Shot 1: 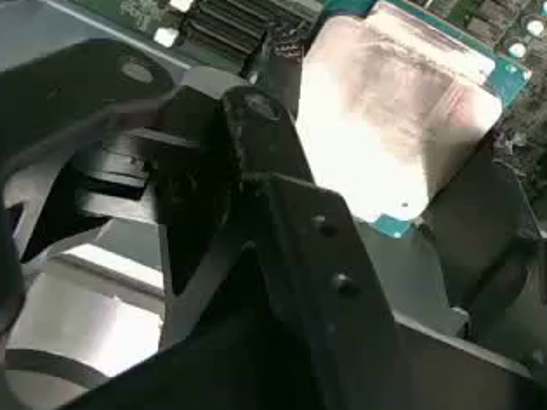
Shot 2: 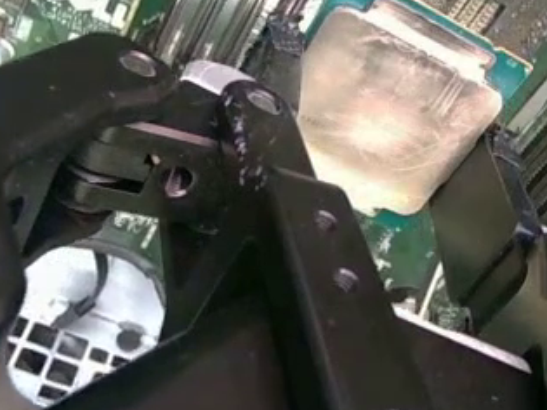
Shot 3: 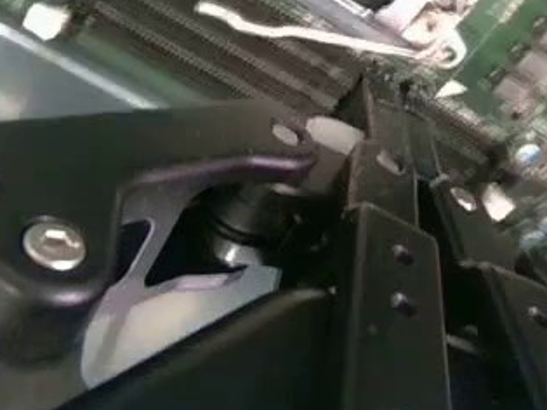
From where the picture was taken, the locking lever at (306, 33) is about 205 millimeters away.
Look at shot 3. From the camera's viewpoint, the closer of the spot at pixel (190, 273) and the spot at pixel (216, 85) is the spot at pixel (190, 273).
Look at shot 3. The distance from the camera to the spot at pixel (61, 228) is 75 millimeters.
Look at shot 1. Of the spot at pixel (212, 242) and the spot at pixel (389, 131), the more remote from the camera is the spot at pixel (389, 131).
